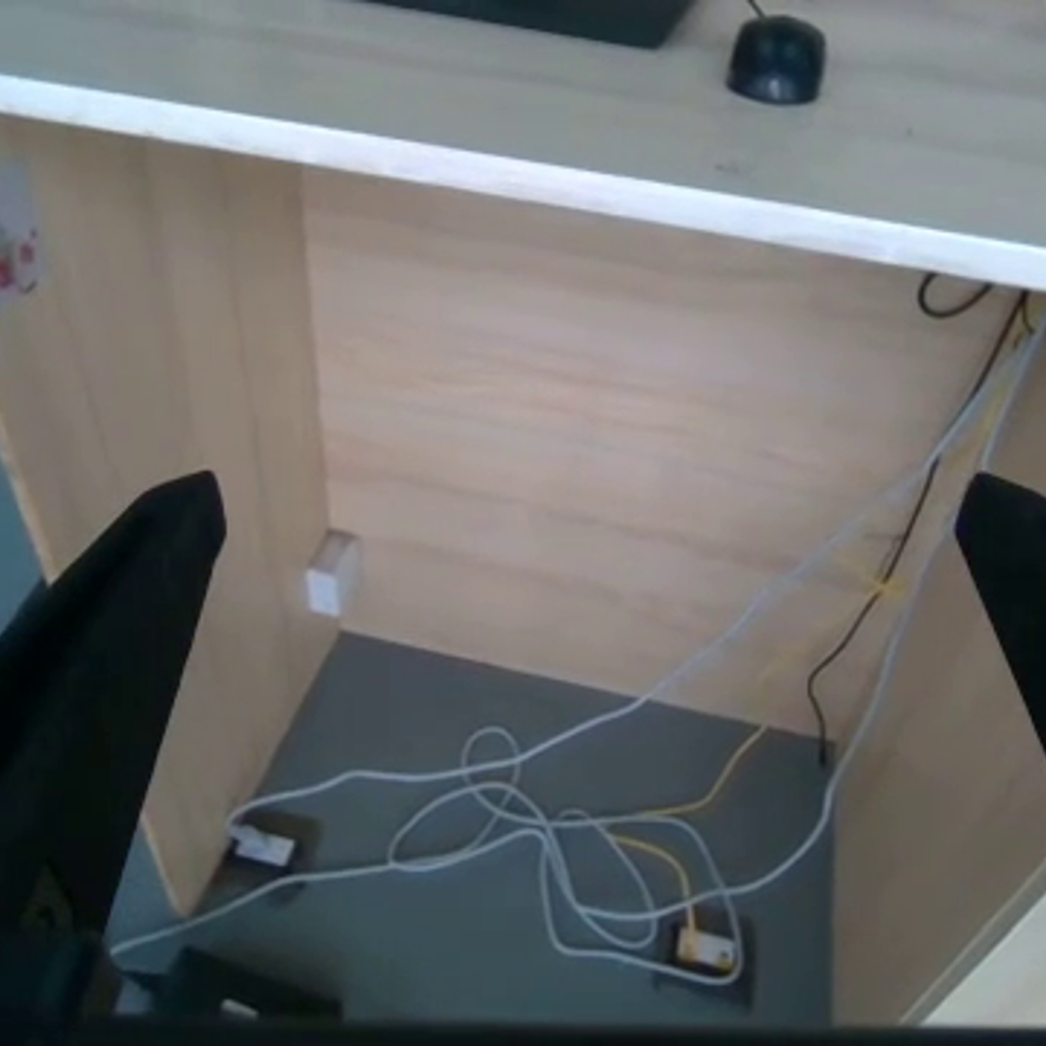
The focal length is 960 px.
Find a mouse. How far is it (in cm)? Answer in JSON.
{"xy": [777, 62], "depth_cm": 47.2}
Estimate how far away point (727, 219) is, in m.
0.381
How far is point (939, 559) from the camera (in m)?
1.014
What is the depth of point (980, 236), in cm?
36.3
